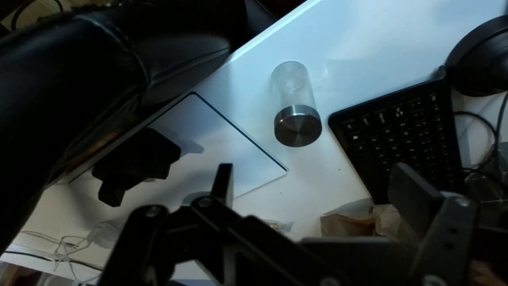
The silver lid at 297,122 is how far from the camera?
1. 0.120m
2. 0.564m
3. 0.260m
3
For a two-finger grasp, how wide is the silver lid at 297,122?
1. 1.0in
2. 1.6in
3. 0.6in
2
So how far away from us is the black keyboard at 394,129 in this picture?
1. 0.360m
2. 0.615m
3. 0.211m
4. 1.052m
1
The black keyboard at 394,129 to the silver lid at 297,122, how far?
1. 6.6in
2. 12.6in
1
